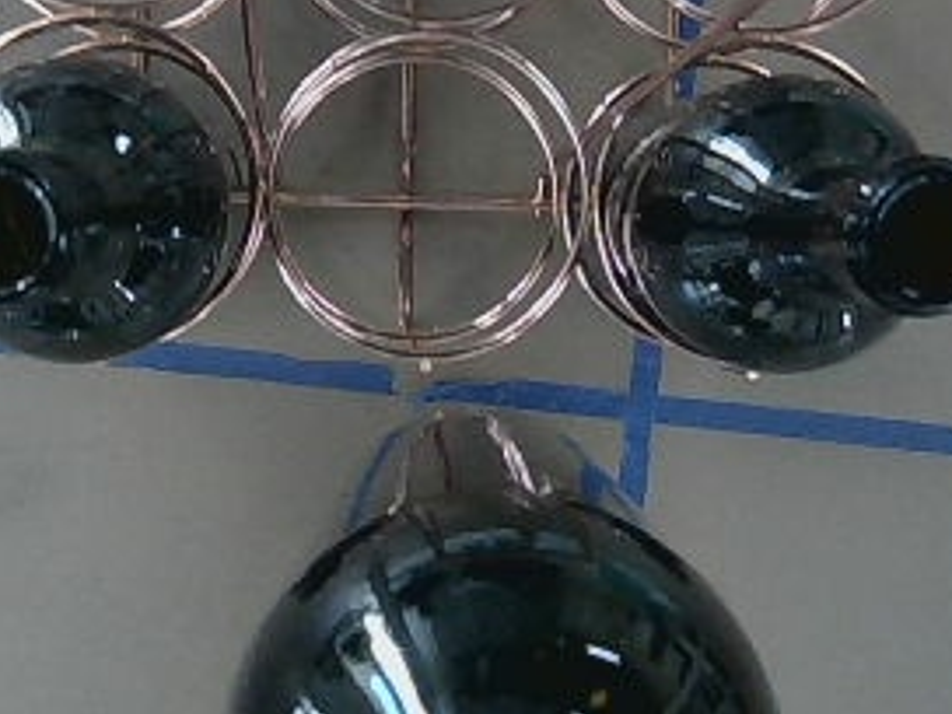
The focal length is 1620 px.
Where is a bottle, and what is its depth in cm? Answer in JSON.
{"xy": [75, 222], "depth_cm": 28.5}
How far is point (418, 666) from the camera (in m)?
0.188
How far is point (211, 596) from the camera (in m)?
0.542
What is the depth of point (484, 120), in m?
0.531
